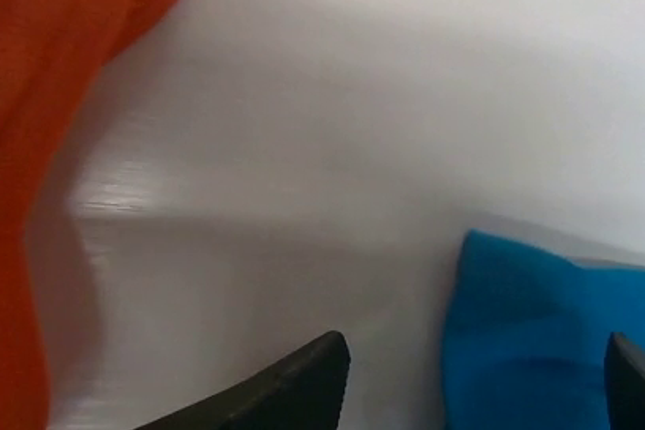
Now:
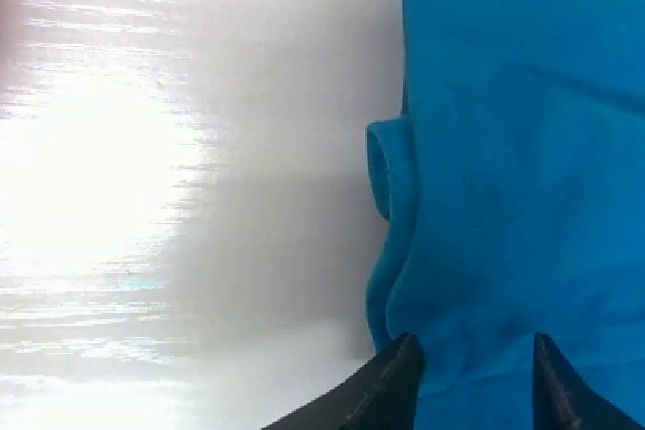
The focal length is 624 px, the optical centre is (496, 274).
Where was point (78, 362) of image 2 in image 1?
out of view
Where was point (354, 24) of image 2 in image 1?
[398, 331]
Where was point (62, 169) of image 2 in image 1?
out of view
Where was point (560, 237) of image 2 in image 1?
out of view
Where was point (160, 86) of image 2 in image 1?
hidden
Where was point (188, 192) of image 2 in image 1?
out of view
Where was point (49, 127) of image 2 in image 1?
out of view
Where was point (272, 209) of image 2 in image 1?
out of view
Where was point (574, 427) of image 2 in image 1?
on the gripper
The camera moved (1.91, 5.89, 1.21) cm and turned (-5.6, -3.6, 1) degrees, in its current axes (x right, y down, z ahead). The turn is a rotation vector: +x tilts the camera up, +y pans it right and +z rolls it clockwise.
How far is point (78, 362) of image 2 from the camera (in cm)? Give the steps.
In image 1: out of view, so can't triangulate
Estimated depth ≈ 14.3 cm
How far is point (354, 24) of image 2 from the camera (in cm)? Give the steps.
In image 1: (398, 331)
Lens distortion: small
With the camera's turn undone = (398, 331) rotated by (5.6, 3.6, -1) degrees = (439, 271)
Disparity in y = 271 - 24 = 247 px
Pixels from centre = 271 - 274 = -3 px
Depth = (focal length * move down - pixels from centre * move ahead) / disparity = (624 * 5.89 - (-3) * 1.21) / 247 = (3675.36 - (-3.63)) / 247 = 3678.99 / 247 = 14.9 cm
